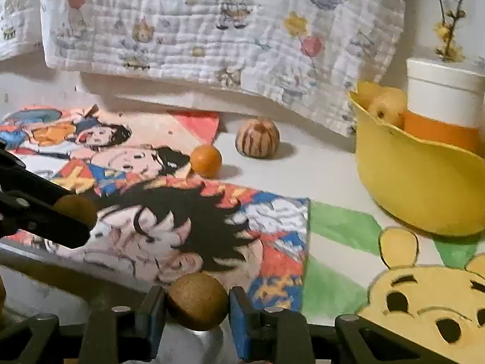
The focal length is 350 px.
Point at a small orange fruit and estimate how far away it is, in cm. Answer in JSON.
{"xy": [206, 160], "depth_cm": 35.4}
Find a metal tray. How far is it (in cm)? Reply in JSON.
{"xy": [202, 347], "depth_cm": 18.5}
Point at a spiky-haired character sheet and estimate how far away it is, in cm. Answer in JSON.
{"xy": [193, 226], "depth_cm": 29.0}
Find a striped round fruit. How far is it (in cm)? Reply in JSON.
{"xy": [257, 137], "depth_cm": 38.9}
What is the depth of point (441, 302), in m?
0.21
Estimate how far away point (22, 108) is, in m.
0.56
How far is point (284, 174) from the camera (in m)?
0.38
